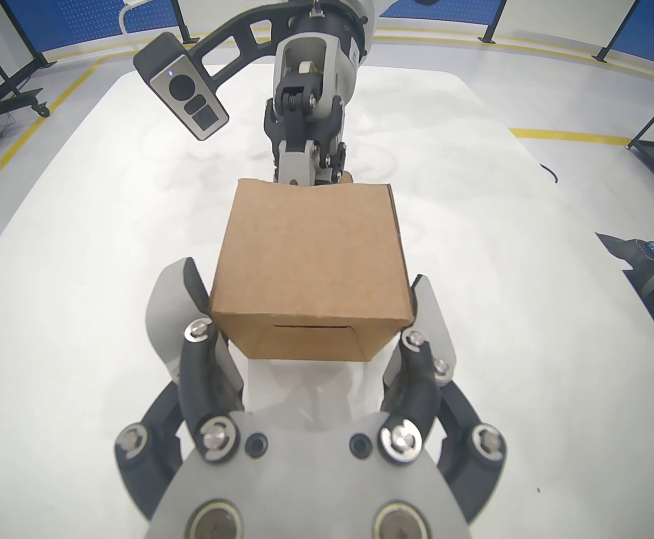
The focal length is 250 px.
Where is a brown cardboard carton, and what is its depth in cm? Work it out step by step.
Pixel: (312, 279)
Edges: (216, 268), (406, 273)
Apparent size = √((406 - 216)² + (273 - 268)²) = 190 px
Actual size ≈ 7.6 cm
Depth = focal length × actual size / apparent size = 250 × 7.6 / 190 = 10.0 cm
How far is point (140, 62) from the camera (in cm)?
14.5
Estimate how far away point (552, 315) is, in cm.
18.2
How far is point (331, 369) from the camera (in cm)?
15.8
